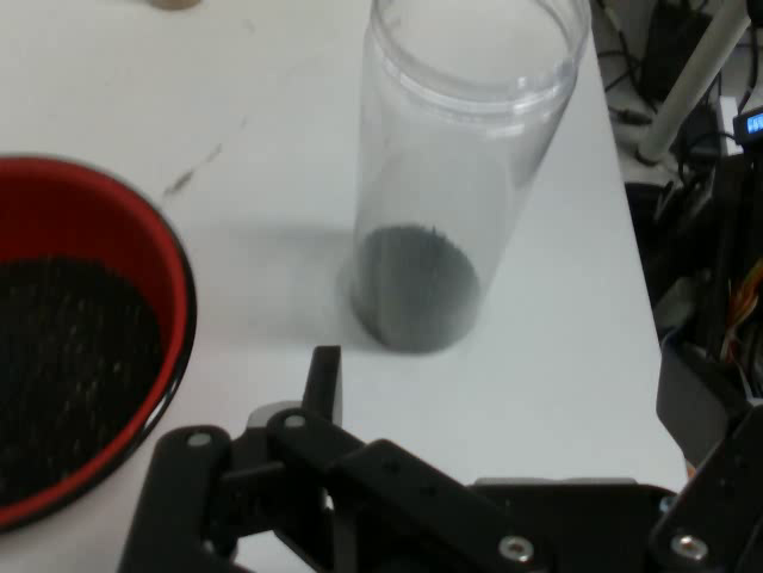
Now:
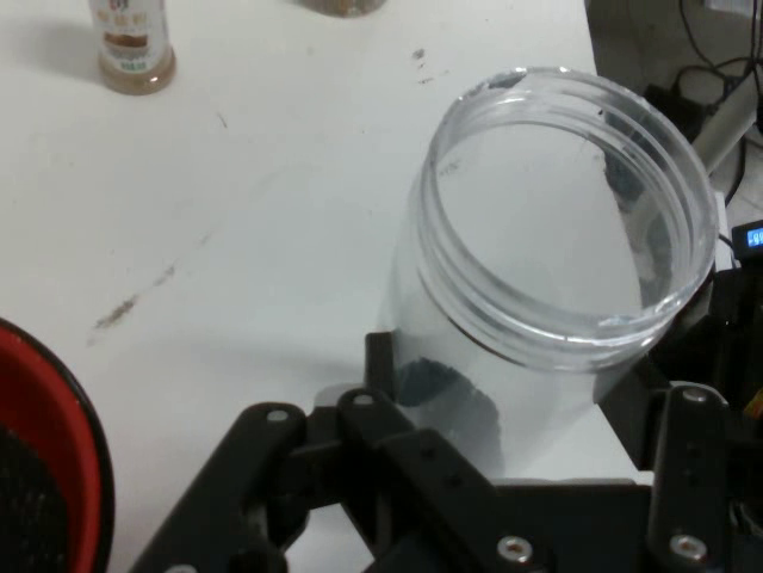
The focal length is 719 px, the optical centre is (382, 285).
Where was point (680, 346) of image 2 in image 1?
[688, 232]
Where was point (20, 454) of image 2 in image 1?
[120, 277]
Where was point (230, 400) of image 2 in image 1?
[276, 243]
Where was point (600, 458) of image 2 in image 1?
[582, 273]
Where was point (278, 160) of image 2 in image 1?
[300, 55]
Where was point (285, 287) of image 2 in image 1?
[314, 156]
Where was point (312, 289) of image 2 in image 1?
[336, 156]
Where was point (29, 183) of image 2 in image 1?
[98, 86]
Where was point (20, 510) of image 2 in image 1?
[125, 313]
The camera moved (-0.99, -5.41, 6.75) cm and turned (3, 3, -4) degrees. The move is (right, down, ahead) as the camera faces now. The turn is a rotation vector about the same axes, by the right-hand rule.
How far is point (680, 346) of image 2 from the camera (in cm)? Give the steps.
In image 1: (688, 232)
Lens distortion: small
Without the rotation = (688, 232) rotated by (-3, -3, 4) degrees = (646, 290)
Shift in y = 290 - 346 = -56 px
Pixels from centre = 290 - 285 = 5 px
Depth = (focal length * move down - pixels from centre * move ahead) / shift = (719 * (-5.41) - 5 * 6.75) / (-56) = (-3889.79 - 33.75) / (-56) = -3923.54 / (-56) = 70.1 cm
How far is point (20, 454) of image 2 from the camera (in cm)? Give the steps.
In image 1: (120, 277)
Lens distortion: small
Without the rotation = (120, 277) rotated by (-3, -3, 4) degrees = (76, 295)
Shift in y = 295 - 454 = -159 px
Pixels from centre = 295 - 285 = 10 px
Depth = (focal length * move down - pixels from centre * move ahead) / shift = (719 * (-5.41) - 10 * 6.75) / (-159) = (-3889.79 - 67.5) / (-159) = -3957.29 / (-159) = 24.9 cm
